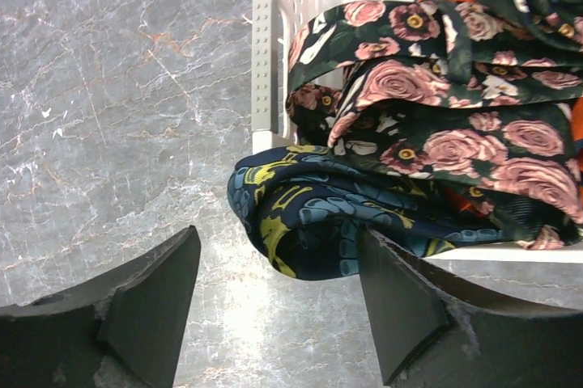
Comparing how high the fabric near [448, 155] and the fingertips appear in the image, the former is higher.
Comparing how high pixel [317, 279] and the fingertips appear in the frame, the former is lower.
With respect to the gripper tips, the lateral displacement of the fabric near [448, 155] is 2.9 inches to the right.
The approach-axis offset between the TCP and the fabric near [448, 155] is 1.1 inches.
